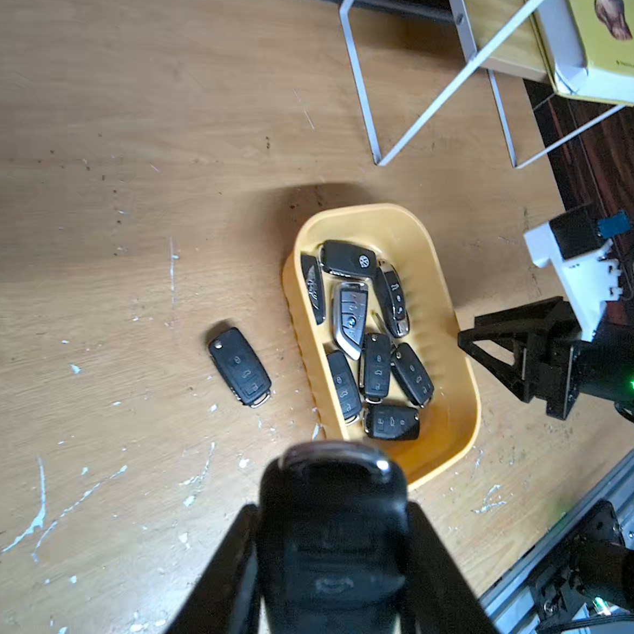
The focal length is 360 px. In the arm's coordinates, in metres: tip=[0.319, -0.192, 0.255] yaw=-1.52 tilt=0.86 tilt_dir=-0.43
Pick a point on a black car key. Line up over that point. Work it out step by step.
Black car key: pixel (239, 367)
Going straight down, the gripper lands at: (323, 518)
Offset right in the picture ≈ 0.037 m, after correcting for the viewing angle (in raw pixels, the point is left of the landing spot)
Offset up in the picture ≈ 0.065 m
Picture right, in the arm's axes = (cos(yaw), sin(yaw)) = (cos(-1.52), sin(-1.52)) = (0.051, -0.999)
Picture up, in the arm's axes = (-sin(yaw), cos(yaw)) = (0.999, 0.051)
Move = offset right × picture right + offset up × picture up = 0.037 × (0.051, -0.999) + 0.065 × (0.999, 0.051) = (0.067, -0.034) m
Goal = tip + move = (0.319, -0.192) + (0.067, -0.034) = (0.386, -0.226) m
Length of the move = √(0.067² + (-0.034)²) = 0.075 m
Lined up to begin with (within 0.02 m)? 0.075 ≥ 0.02, so no
